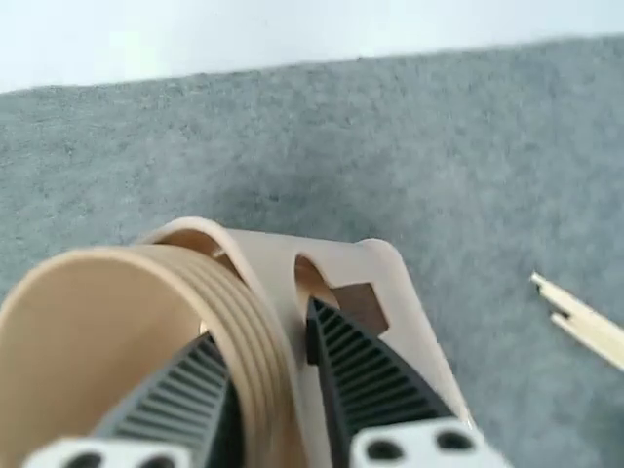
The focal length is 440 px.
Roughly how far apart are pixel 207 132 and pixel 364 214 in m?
0.11

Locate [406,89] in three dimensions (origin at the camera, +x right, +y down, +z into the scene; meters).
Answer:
(0.063, -0.083, 0.266)

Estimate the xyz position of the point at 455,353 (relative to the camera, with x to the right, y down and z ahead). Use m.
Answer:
(0.085, 0.069, 0.245)

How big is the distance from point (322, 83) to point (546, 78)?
13.3cm

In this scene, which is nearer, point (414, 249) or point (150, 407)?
point (150, 407)

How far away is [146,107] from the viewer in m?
0.27

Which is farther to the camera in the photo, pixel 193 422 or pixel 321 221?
pixel 321 221

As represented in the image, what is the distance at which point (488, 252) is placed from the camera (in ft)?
0.83

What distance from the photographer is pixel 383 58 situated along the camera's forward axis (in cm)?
27.2

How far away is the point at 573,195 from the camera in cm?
25.4

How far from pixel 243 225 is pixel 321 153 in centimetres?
6.3

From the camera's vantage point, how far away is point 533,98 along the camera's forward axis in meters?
0.26

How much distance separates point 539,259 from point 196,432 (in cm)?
23.0

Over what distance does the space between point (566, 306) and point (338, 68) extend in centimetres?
18.9

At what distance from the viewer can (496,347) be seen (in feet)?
0.80

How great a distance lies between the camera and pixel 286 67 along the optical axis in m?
0.28

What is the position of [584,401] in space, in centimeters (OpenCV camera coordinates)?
(15.3, 9.3, 24.0)

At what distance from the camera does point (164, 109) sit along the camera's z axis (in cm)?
27.4

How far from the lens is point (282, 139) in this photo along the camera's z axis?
0.27 meters

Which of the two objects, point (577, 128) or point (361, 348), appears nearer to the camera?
point (361, 348)
